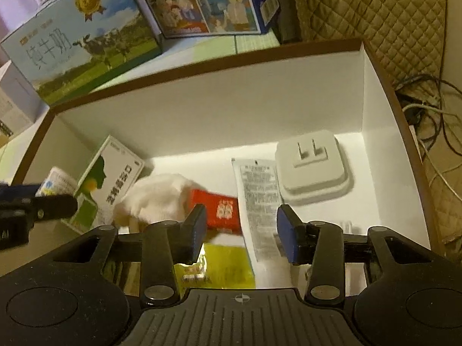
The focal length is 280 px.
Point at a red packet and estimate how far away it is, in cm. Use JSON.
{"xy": [222, 208], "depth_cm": 25.0}
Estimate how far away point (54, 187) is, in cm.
17.9
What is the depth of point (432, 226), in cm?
10.9
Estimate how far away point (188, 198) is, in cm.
26.7
